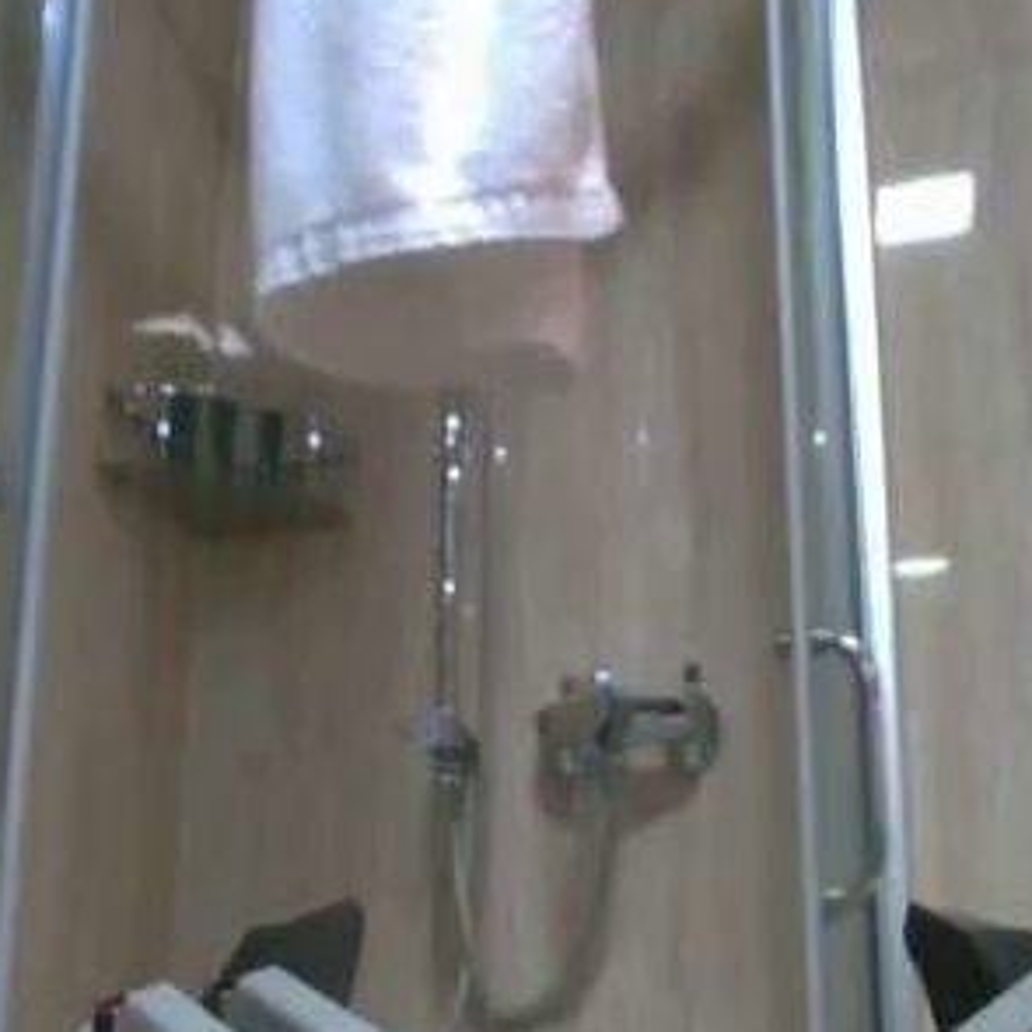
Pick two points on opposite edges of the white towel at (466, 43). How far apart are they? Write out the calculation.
Actual span ≈ 15.8 cm
Edges: (253, 43), (592, 43)
Apparent span = 592 - 253 = 339 px
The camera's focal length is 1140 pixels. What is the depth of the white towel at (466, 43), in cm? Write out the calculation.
Depth = focal length · actual span / apparent span = 1140 · 15.8 / 339 = 53.1 cm
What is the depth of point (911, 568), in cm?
123.1
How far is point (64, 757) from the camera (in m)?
1.25
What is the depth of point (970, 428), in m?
1.24
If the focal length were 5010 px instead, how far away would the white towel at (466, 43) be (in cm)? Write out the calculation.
Depth = focal length · actual span / apparent span = 5010 · 15.8 / 339 = 233.5 cm
